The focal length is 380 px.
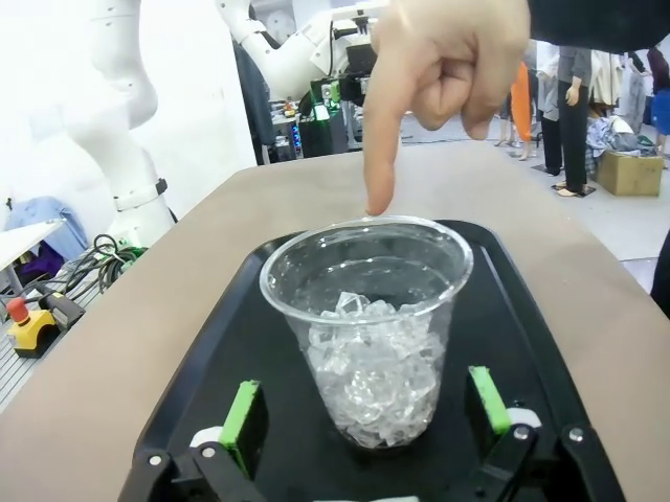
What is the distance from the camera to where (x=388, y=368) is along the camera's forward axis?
15.4cm

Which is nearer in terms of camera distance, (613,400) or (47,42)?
(613,400)

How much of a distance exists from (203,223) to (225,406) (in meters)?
0.382

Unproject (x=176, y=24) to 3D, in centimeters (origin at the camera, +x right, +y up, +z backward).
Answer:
(-71.7, 107.3, -133.7)

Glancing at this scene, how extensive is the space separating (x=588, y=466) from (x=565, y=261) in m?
0.309

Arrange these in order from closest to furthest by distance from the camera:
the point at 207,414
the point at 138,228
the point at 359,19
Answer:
1. the point at 207,414
2. the point at 359,19
3. the point at 138,228

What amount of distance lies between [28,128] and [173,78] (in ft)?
3.879

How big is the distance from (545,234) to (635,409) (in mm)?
248

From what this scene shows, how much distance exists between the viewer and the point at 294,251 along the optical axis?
18.5 cm

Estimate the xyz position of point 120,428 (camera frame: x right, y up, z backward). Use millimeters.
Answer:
(-160, -123, -227)

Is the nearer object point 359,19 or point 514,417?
point 514,417

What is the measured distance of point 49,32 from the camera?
1.348m

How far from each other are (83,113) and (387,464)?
690 mm

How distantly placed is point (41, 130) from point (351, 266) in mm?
2455

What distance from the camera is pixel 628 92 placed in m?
3.736

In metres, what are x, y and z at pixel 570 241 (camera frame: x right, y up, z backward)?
(0.260, 0.024, -0.358)

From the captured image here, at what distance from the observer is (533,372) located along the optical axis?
8.57 inches

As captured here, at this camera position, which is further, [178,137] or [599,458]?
[178,137]

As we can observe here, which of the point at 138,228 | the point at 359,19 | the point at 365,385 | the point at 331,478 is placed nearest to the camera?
the point at 365,385

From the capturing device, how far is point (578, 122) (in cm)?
241.6

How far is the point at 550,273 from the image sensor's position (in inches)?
12.39

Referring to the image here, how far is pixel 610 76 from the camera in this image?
3.005 meters

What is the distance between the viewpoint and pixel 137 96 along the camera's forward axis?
62.8 centimetres
